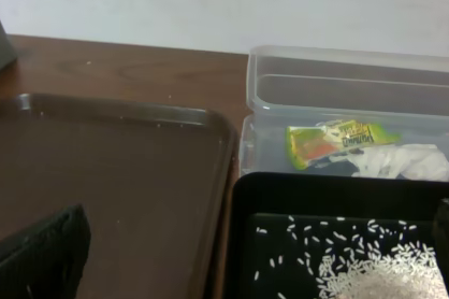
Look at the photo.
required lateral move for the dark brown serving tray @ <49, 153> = Left
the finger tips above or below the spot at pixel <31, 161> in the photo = Below
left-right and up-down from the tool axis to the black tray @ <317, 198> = Right by 5.5 cm, down by 13.1 cm
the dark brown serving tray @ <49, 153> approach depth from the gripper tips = 23.5 cm
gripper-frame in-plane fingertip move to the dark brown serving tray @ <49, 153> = Left by 21.4 cm, down by 12.5 cm
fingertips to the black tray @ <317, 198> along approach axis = 17.3 cm
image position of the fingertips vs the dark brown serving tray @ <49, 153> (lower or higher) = Lower
